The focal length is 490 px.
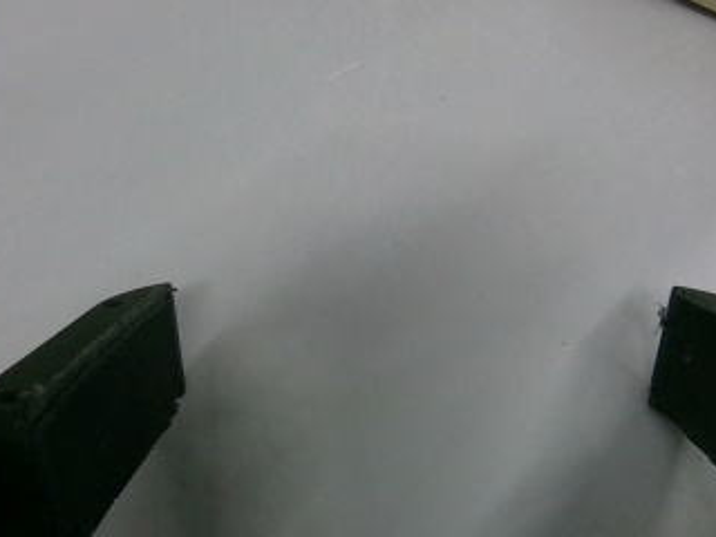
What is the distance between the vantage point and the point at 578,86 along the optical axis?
0.514 ft

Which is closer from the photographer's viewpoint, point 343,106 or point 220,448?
point 220,448

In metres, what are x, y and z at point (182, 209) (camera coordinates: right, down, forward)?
(-0.051, -0.017, 0.142)

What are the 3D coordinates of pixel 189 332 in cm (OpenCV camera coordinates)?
(-3.8, 1.4, 10.9)

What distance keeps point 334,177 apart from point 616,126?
0.297 feet

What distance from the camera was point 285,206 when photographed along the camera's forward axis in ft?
0.464

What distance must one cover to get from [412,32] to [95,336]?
0.145 metres

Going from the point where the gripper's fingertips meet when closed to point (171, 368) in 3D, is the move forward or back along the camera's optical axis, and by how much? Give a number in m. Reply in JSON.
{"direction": "back", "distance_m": 0.023}

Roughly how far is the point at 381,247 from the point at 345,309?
0.068 ft

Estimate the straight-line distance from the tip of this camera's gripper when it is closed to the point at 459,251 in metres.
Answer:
0.029

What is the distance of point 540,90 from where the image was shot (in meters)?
0.156

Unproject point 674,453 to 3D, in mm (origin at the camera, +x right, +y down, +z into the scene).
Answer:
(63, 37, 94)

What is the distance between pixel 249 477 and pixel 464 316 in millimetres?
66

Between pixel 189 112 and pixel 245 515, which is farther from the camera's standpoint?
pixel 189 112

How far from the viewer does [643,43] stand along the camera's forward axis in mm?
164

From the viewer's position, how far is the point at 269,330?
0.127m

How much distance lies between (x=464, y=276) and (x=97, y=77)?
137 mm

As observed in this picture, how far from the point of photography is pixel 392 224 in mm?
138

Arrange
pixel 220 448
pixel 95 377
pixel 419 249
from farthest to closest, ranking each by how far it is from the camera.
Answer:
pixel 419 249 > pixel 220 448 > pixel 95 377

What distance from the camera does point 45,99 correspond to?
0.160 m

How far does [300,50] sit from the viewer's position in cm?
16.6

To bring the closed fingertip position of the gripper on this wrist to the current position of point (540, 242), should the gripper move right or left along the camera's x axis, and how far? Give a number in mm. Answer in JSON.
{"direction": "right", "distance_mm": 38}

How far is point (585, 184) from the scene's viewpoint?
0.142m

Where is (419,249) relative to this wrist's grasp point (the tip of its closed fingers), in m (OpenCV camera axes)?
(0.004, -0.013, 0.022)

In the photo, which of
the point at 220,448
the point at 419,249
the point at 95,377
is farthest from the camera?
the point at 419,249

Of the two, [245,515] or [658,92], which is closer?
[245,515]

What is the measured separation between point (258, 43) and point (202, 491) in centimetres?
14.0
